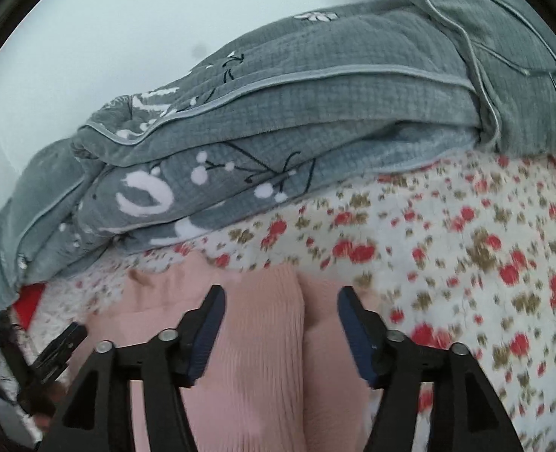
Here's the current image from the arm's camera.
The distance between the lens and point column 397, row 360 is 2.3 inches.
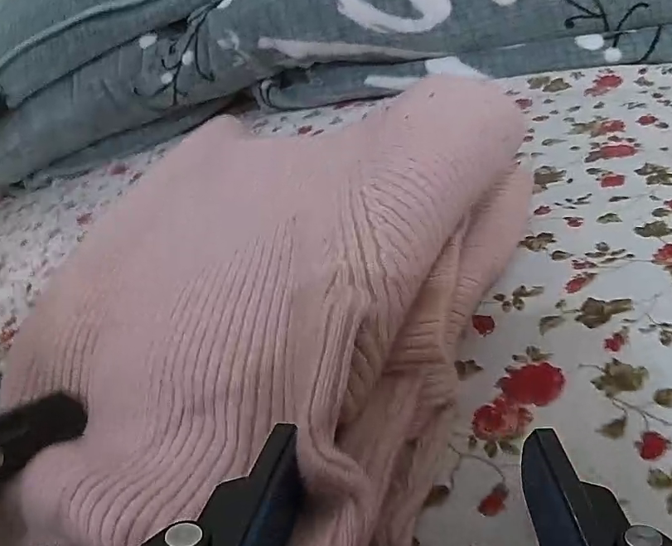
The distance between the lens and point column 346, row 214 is 6.3 inches.
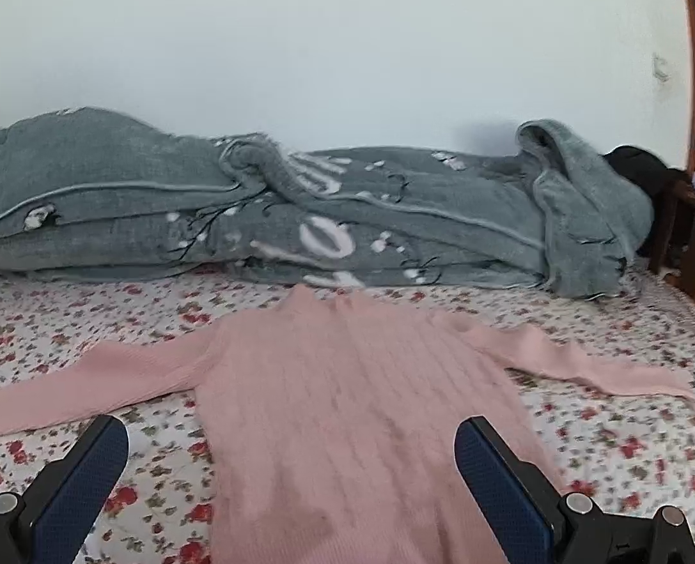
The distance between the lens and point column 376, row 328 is 21.2 inches.
